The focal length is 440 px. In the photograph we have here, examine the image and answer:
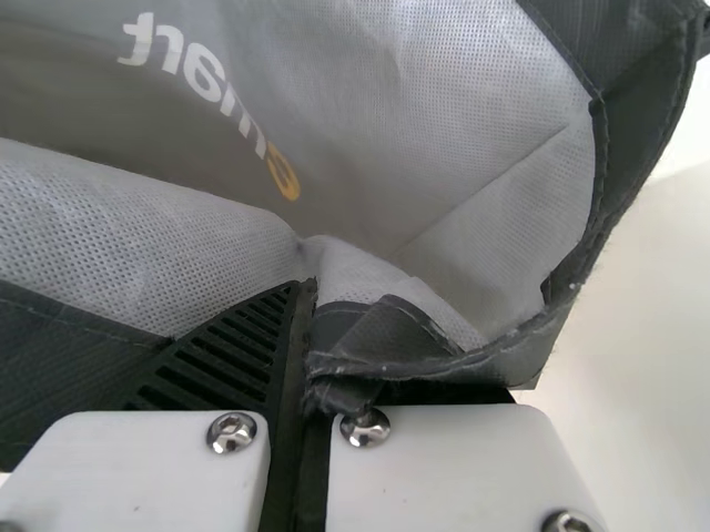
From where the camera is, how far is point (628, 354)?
341 mm

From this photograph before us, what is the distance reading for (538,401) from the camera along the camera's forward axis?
0.405 meters

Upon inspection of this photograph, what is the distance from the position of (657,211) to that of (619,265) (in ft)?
0.179

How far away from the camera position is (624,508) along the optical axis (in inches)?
11.57

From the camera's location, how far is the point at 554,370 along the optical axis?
40.4 cm

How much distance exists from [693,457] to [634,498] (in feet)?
0.161

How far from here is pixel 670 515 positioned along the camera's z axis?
0.878 feet

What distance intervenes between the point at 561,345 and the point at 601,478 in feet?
0.404

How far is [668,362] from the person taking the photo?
30.8 centimetres

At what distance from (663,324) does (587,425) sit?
99 millimetres

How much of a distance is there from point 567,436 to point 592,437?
0.025 metres

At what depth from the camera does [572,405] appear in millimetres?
369

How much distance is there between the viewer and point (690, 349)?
0.979 feet

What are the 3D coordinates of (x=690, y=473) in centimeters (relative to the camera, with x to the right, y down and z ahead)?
(20.7, 12.9, 26.7)

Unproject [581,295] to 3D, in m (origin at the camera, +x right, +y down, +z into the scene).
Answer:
(0.216, 0.029, 0.414)

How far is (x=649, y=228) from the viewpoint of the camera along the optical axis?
1.222 ft

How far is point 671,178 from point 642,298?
4.40 inches

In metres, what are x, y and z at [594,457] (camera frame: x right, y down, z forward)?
(0.182, 0.147, 0.330)
